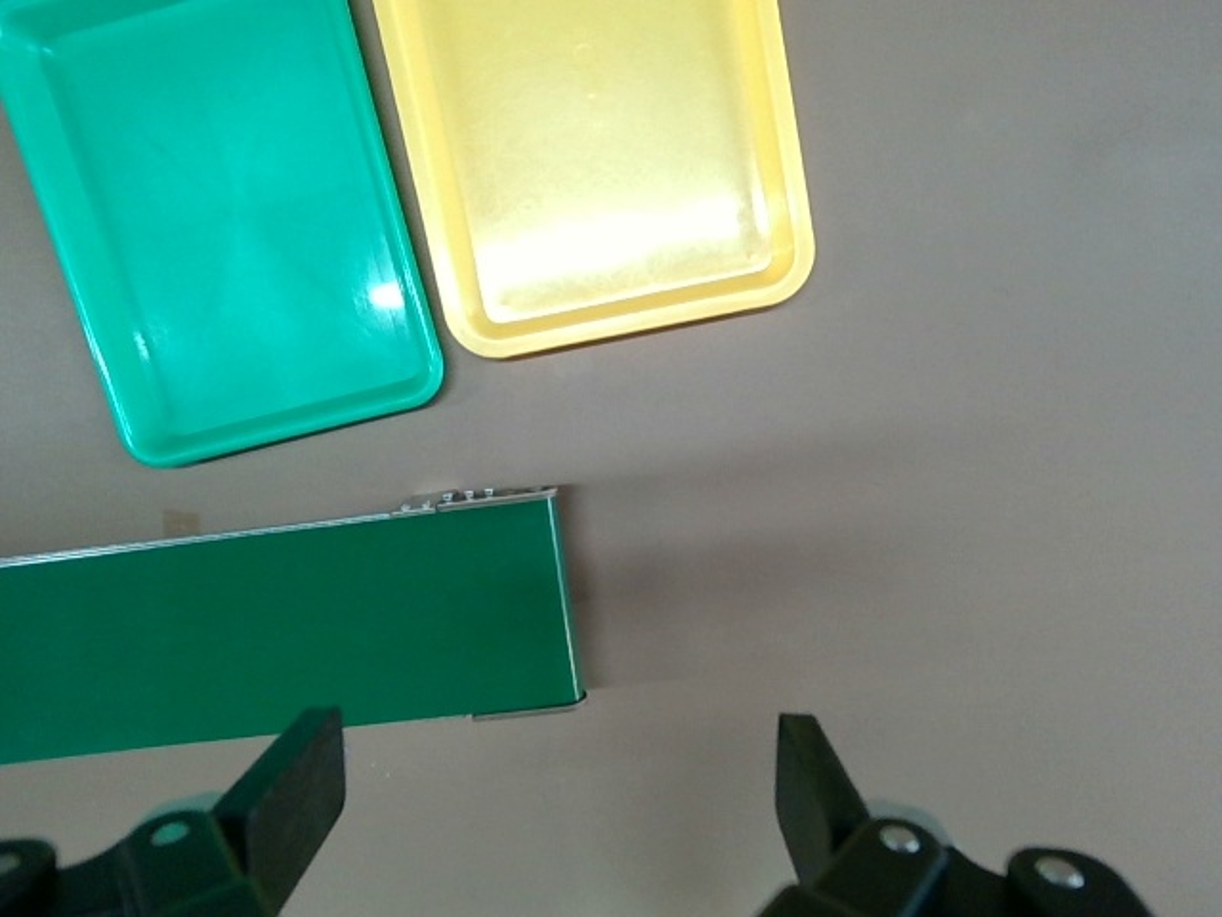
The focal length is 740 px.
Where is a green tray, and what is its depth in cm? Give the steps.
Location: (201, 138)
Endpoints: (56, 244), (385, 156)
Span in the image = sqrt((385 - 56)^2 + (244 - 156)^2) = 341 px
True span: about 24.7 cm
Distance = focal length * true span / span in the image = 740 * 24.7 / 341 = 53.6 cm
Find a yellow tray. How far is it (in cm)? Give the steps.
Location: (604, 153)
Endpoints: (416, 183), (792, 115)
Span in the image = sqrt((792 - 416)^2 + (183 - 115)^2) = 382 px
True span: about 26.5 cm
Distance = focal length * true span / span in the image = 740 * 26.5 / 382 = 51.3 cm
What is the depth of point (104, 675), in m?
0.528
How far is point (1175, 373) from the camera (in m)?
0.545
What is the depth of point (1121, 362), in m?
0.545
